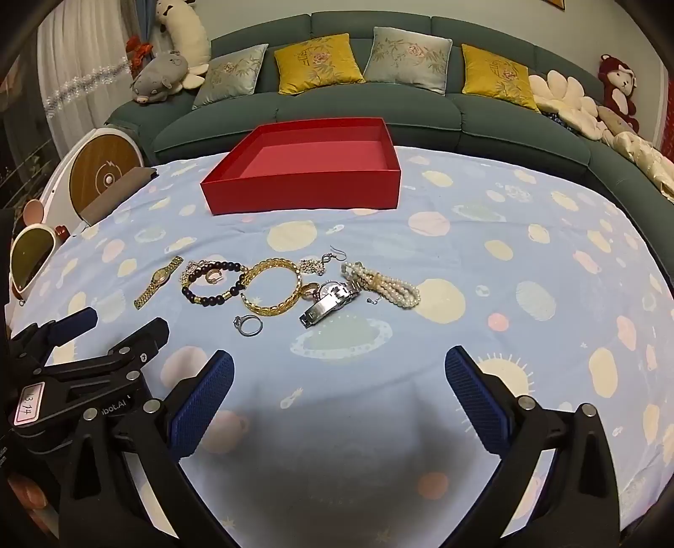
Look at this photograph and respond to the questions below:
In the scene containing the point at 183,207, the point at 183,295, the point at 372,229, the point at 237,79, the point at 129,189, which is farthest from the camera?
the point at 237,79

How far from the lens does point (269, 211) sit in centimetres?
30.1

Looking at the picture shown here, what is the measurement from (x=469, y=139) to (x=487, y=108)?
19.4cm

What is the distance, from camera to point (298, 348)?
183 millimetres

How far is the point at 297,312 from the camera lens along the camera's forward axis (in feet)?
0.67

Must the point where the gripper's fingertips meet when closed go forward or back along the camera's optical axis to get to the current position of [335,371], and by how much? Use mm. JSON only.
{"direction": "forward", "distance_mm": 41}

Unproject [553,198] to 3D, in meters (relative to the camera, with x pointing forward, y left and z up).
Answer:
(0.309, -0.364, 0.126)

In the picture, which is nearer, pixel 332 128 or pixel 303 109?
pixel 332 128

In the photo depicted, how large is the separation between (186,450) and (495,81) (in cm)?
149.4

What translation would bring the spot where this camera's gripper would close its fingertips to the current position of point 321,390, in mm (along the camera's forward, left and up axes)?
(32, 12, -42)

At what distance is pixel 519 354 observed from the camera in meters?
0.16

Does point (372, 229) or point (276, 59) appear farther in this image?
point (276, 59)

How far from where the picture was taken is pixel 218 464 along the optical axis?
0.12 meters

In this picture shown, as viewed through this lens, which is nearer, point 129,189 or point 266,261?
point 266,261

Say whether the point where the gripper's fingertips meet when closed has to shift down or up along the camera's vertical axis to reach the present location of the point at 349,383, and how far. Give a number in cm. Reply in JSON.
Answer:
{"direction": "down", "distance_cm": 3.8}

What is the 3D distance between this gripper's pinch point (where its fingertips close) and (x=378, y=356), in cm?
5.8

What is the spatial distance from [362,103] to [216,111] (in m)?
0.67

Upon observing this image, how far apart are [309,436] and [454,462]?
0.09 meters

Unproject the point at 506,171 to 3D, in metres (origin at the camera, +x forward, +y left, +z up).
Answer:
(0.360, -0.297, 0.179)

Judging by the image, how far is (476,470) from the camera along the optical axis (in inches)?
4.34

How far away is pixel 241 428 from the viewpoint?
143 mm

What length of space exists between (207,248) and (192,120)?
1.09 meters

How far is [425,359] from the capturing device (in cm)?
17.0

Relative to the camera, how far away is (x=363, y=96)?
832mm

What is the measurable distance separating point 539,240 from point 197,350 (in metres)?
0.38

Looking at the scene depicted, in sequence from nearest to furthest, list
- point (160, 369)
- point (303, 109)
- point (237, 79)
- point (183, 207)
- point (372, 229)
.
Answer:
point (160, 369) < point (372, 229) < point (183, 207) < point (303, 109) < point (237, 79)

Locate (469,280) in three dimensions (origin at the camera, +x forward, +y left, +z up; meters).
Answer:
(0.214, -0.120, -0.006)
